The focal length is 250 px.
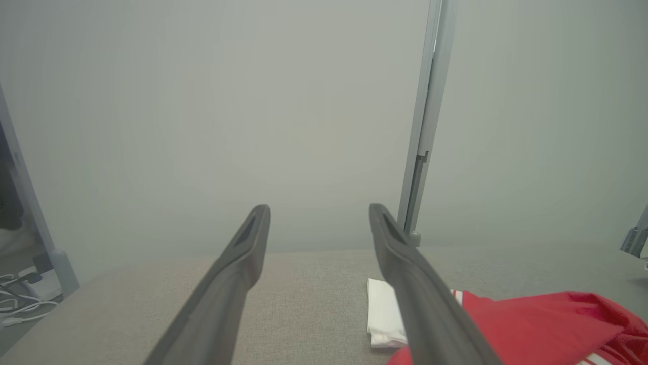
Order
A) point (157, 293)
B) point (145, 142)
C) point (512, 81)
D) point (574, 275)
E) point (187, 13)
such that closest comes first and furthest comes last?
1. point (157, 293)
2. point (574, 275)
3. point (187, 13)
4. point (145, 142)
5. point (512, 81)

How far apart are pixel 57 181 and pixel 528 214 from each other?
1392mm

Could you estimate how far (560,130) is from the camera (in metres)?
0.734

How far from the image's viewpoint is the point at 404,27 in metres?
0.587

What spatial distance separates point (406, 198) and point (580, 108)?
597 millimetres

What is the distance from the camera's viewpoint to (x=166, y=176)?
0.624 meters

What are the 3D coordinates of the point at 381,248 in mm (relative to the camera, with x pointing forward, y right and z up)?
(86, 20, -19)

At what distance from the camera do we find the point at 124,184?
61.4 cm

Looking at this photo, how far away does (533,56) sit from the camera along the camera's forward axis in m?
0.643

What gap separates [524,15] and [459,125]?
0.306 m

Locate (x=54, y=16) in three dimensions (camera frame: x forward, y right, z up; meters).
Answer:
(0.470, -0.558, 0.366)

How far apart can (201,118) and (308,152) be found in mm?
272

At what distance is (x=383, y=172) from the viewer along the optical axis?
71.3 cm

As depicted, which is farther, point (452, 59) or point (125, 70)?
point (452, 59)

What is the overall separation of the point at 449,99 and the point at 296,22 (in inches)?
17.30

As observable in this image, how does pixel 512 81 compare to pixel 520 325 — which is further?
pixel 512 81

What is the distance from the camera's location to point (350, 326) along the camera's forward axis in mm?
295

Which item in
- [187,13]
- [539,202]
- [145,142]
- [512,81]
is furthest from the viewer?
[539,202]

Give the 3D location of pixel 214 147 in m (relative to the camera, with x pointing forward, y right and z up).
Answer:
(0.619, -0.273, 0.116)

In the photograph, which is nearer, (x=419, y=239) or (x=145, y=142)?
(x=145, y=142)

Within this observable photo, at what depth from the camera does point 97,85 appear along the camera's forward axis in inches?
20.86

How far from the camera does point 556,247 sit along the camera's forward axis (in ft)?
1.661

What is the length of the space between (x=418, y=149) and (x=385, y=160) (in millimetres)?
107
